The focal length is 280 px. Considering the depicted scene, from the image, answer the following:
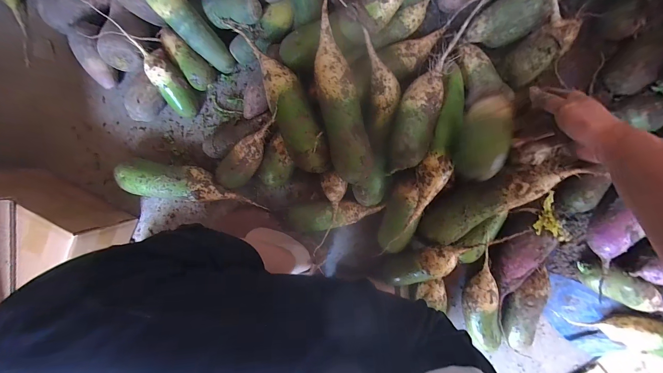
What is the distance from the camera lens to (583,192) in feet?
1.699

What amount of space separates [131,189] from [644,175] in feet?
2.538

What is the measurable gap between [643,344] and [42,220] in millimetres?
1154

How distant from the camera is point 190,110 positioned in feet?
1.930

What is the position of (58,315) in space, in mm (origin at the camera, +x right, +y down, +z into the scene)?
(-178, 84, 182)

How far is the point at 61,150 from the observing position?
684 mm

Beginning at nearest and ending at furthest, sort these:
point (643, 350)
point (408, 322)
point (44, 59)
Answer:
point (408, 322) < point (643, 350) < point (44, 59)

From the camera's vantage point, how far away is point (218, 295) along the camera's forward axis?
0.989 feet

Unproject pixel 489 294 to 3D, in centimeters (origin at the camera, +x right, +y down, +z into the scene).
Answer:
(30.0, 20.5, 53.2)

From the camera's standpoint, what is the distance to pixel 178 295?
10.31 inches

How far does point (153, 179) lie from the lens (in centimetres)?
55.3

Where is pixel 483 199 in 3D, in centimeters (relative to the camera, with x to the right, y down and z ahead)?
(25.6, 2.2, 47.3)

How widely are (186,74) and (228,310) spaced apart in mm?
467

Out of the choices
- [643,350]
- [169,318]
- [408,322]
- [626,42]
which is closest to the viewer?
[169,318]

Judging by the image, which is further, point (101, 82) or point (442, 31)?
point (101, 82)

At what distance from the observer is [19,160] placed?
0.696 m

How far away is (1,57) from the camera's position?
66.5cm

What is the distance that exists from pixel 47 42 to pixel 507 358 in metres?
1.246

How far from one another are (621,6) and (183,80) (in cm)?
80.2

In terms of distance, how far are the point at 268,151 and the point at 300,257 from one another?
0.212 m

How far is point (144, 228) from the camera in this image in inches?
25.61

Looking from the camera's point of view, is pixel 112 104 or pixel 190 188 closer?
pixel 190 188

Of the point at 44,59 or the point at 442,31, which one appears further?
the point at 44,59
